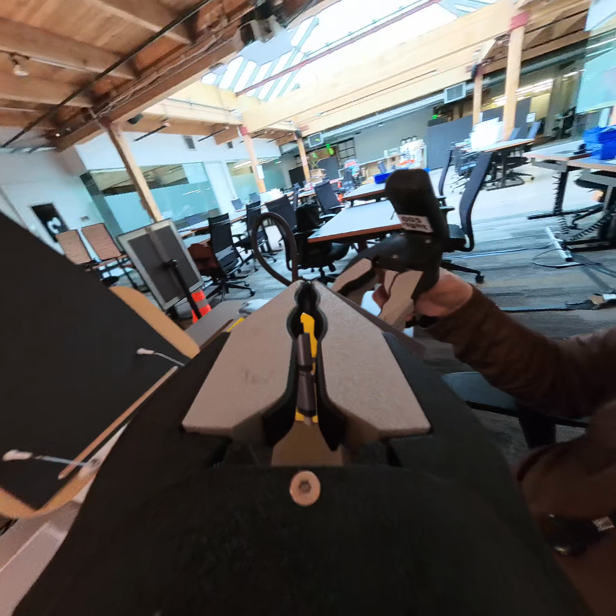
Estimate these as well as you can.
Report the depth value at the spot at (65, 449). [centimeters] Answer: 36.0 centimeters
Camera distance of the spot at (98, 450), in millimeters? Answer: 382 millimeters
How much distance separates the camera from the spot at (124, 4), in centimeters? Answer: 287.8 centimeters
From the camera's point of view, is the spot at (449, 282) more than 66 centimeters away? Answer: Nope
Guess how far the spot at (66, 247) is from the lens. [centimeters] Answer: 261.0 centimeters
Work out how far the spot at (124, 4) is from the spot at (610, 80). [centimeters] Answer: 454.8 centimeters
